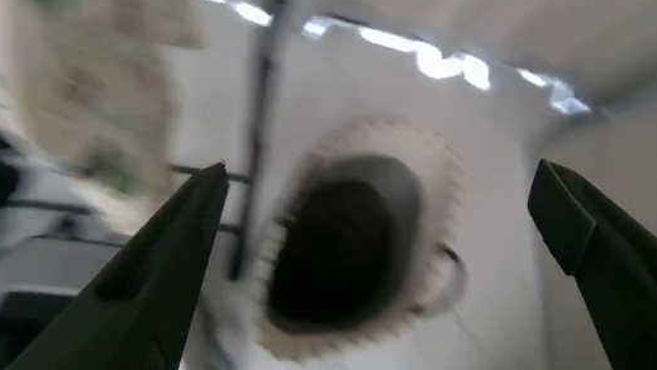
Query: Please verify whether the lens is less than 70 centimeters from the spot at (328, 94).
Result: Nope
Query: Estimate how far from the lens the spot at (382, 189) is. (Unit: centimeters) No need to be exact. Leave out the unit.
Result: 108
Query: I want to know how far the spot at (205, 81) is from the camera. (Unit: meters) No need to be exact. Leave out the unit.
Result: 1.23
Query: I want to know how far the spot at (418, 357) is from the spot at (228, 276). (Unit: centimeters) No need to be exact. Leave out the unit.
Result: 58
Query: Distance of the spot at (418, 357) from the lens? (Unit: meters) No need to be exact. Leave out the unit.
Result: 1.15
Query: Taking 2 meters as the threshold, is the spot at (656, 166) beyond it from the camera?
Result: Nope
